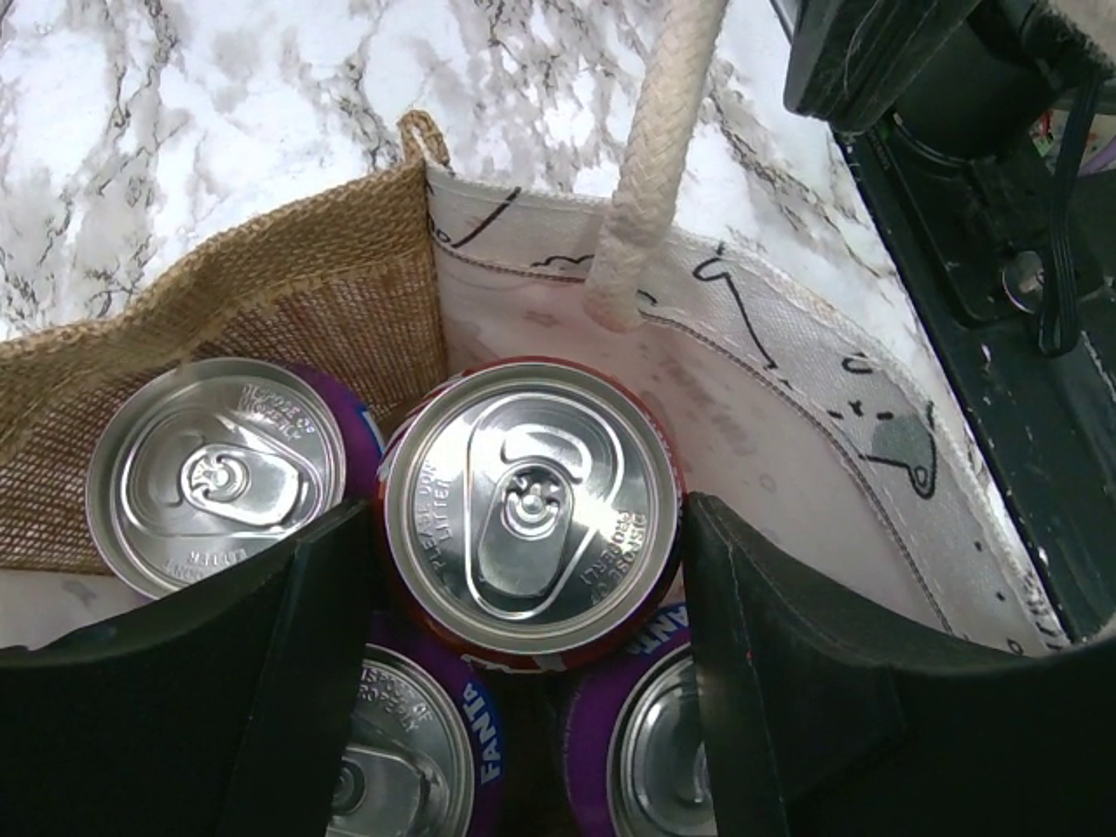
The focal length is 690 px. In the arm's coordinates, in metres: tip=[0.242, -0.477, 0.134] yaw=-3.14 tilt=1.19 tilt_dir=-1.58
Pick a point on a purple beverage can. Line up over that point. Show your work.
Purple beverage can: at (630, 722)
Going straight down, the gripper lands at: (531, 512)
Error right in the picture: about 0.020 m
Error up in the picture: about -0.043 m
Picture right, in the arm's axes = (cos(yaw), sin(yaw)) = (cos(-3.14), sin(-3.14)) = (-1.000, -0.002)
Picture up, in the arm's axes = (-sin(yaw), cos(yaw)) = (0.002, -1.000)
Move = error right * picture right + error up * picture up = 0.020 * (-1.000, -0.002) + (-0.043) * (0.002, -1.000) = (-0.020, 0.043) m
Target = tip + move = (0.242, -0.477) + (-0.020, 0.043) = (0.222, -0.434) m
Distance to move = sqrt((-0.020)^2 + 0.043^2) = 0.047 m
Lined up already (within 0.02 m)? 0.047 >= 0.02, so no
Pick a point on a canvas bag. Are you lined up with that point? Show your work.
Canvas bag: at (792, 417)
Going straight down, the gripper lands at: (531, 512)
Error right in the picture: about 0.058 m
Error up in the picture: about 0.020 m
Picture right, in the arm's axes = (cos(yaw), sin(yaw)) = (cos(-3.14), sin(-3.14)) = (-1.000, -0.002)
Picture up, in the arm's axes = (-sin(yaw), cos(yaw)) = (0.002, -1.000)
Move = error right * picture right + error up * picture up = 0.058 * (-1.000, -0.002) + 0.020 * (0.002, -1.000) = (-0.058, -0.020) m
Target = tip + move = (0.242, -0.477) + (-0.058, -0.020) = (0.184, -0.497) m
Distance to move = sqrt((-0.058)^2 + (-0.020)^2) = 0.061 m
Lined up (within 0.02 m)? 0.061 >= 0.02, so no
